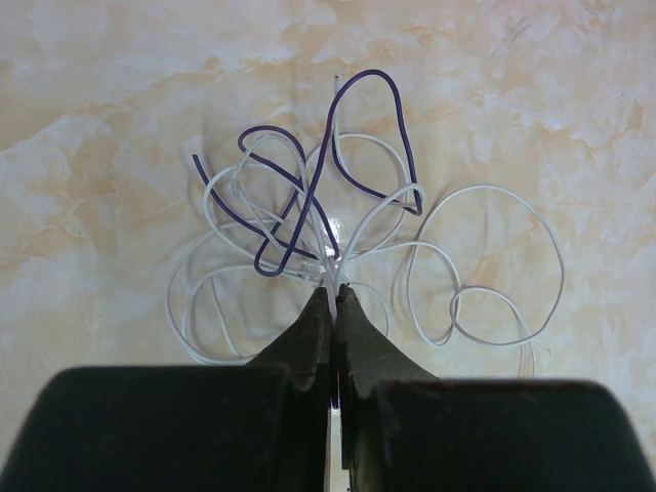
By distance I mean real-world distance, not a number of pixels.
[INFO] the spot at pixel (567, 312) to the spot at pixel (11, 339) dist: 0.284 meters.
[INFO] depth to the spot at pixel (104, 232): 0.151 meters.
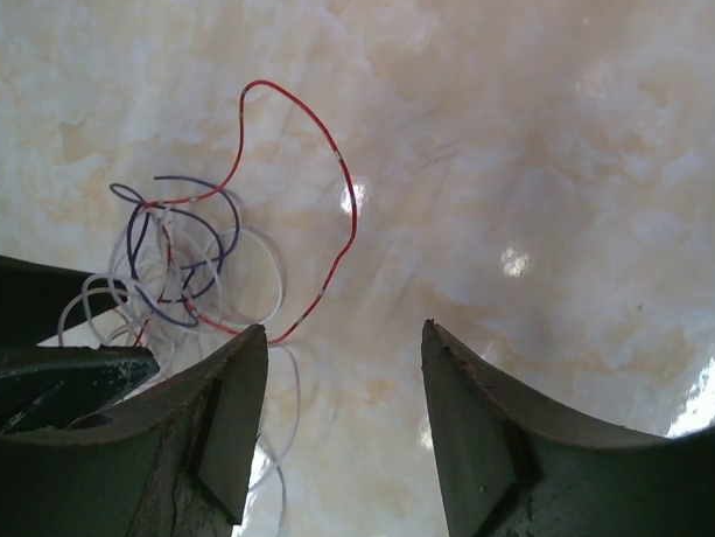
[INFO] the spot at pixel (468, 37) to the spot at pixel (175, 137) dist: 0.168 meters.
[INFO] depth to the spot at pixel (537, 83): 0.174 meters.
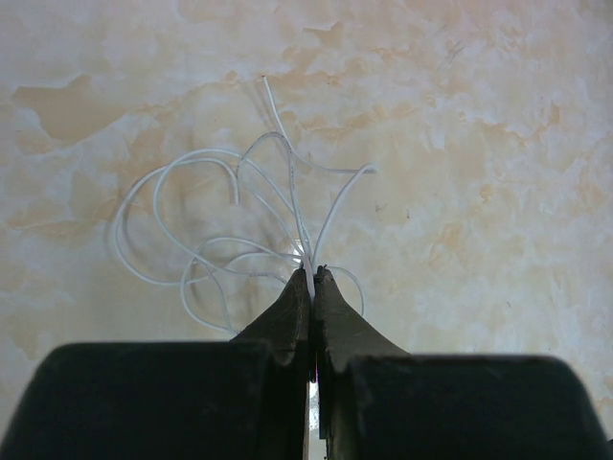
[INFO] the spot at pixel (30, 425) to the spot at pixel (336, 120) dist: 0.216 meters.
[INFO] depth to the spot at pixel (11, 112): 0.159 meters.
